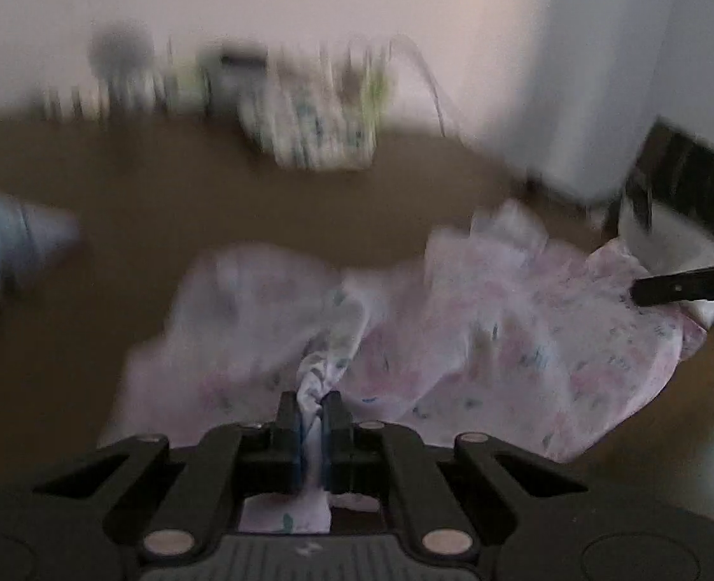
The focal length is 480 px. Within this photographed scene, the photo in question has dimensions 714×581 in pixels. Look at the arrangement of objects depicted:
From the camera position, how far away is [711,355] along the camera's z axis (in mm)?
388

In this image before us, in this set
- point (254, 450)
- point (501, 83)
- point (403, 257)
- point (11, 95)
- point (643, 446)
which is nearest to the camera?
point (254, 450)

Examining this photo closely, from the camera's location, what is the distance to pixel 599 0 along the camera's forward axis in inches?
34.26

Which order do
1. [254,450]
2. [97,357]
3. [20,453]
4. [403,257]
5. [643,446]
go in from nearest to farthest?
[254,450] < [20,453] < [97,357] < [643,446] < [403,257]

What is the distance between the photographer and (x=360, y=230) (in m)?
0.417

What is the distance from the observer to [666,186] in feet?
2.782

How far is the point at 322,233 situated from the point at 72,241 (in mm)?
206

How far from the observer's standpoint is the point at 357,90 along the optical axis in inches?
28.61

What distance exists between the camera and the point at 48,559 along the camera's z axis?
47mm

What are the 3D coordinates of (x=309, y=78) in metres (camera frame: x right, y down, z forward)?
(-0.068, -0.330, 0.684)

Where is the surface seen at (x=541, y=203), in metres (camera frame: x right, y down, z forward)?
(0.259, -0.119, 0.616)

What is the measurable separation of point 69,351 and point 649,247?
34.87 inches

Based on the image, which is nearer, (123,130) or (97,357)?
(97,357)

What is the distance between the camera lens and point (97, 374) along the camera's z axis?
219mm

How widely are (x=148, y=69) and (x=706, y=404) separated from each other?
2.569 ft

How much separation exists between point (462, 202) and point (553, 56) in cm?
66.2

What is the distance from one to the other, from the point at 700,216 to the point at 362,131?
732 mm

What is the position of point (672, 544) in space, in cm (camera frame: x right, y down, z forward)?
(5.0, 3.8, 5.3)

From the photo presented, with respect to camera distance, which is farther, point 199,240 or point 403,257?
point 403,257

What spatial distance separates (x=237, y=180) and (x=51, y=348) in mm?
281

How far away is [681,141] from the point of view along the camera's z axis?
82.5cm

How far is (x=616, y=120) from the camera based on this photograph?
1.119 meters

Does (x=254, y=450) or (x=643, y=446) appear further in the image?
(x=643, y=446)
